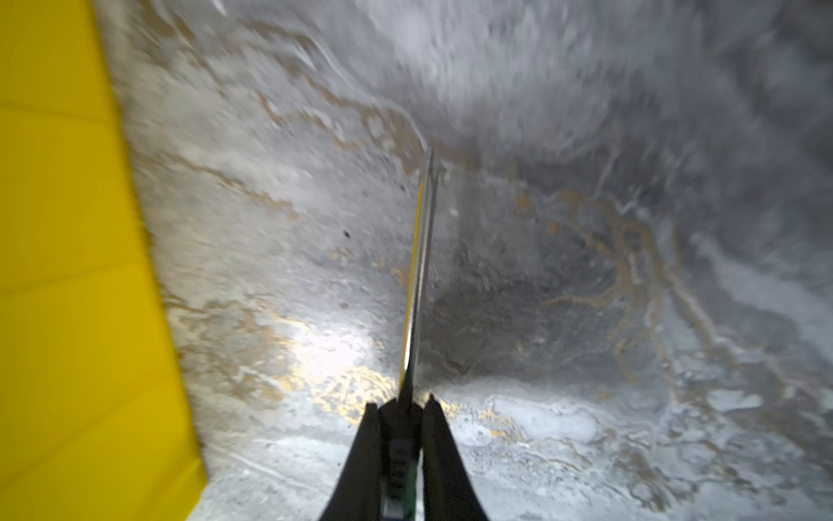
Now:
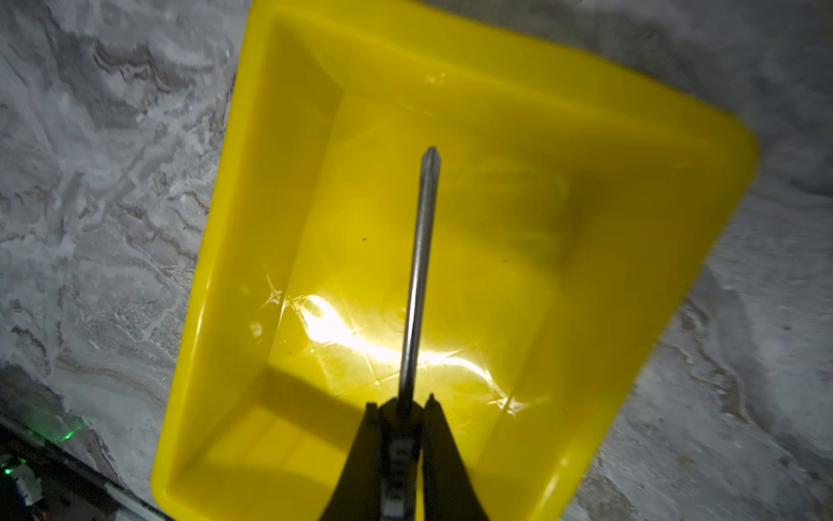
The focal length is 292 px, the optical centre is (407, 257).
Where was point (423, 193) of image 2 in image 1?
moved
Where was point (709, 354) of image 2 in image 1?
[347, 93]
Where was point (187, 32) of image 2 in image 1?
out of view
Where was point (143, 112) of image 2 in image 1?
out of view
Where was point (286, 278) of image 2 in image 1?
out of view
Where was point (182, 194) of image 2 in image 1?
out of view
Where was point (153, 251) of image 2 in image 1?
out of view
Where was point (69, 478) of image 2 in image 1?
out of view
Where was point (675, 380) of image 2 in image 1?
[330, 162]
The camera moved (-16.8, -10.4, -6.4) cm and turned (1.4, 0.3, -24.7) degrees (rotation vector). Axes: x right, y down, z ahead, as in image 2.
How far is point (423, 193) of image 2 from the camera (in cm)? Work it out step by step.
Same point in image 1: it moved, so can't triangulate
Depth ≈ 8.9 cm
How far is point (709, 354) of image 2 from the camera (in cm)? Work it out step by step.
Same point in image 1: (347, 93)
Lens distortion: small, but non-square pixels can throw off triangulation
Depth ≈ 16.4 cm
